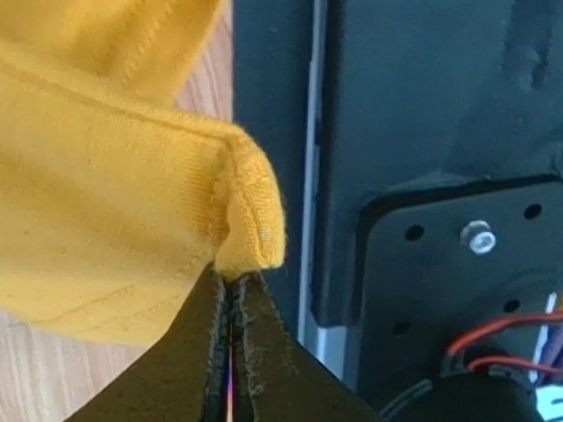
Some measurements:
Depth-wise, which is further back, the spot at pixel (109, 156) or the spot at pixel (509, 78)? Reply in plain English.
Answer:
I'd go with the spot at pixel (509, 78).
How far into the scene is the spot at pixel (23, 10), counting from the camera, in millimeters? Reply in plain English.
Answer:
Depth: 204 mm.
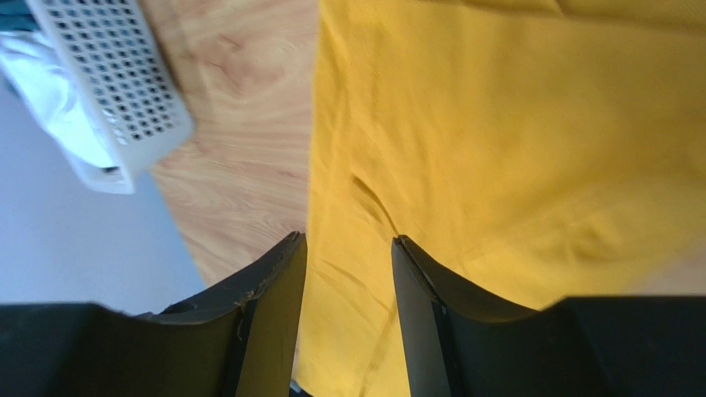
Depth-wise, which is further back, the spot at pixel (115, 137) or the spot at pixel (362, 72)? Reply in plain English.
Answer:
I'd go with the spot at pixel (115, 137).
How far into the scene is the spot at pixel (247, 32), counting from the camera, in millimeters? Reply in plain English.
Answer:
Depth: 298 mm.
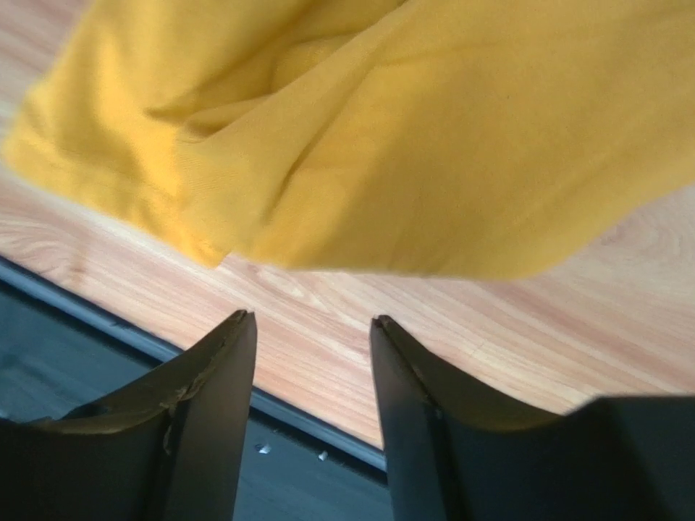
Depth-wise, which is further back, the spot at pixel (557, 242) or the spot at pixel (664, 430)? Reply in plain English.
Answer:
I'd go with the spot at pixel (557, 242).
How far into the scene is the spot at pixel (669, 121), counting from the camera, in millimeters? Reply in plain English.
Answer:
Depth: 160 mm.
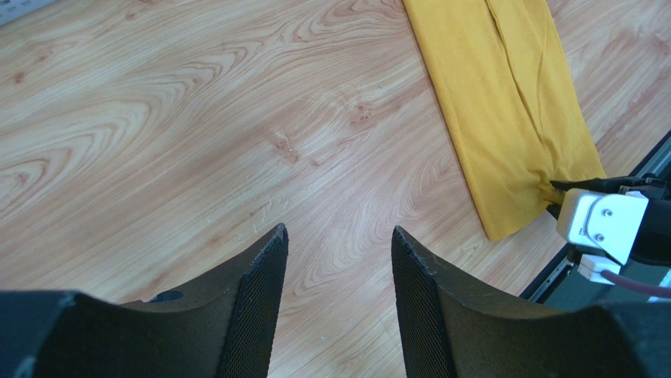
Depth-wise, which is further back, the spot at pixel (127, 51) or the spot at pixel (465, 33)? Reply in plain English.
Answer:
I'd go with the spot at pixel (465, 33).
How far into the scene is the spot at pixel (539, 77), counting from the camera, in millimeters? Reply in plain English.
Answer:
Depth: 437 mm.
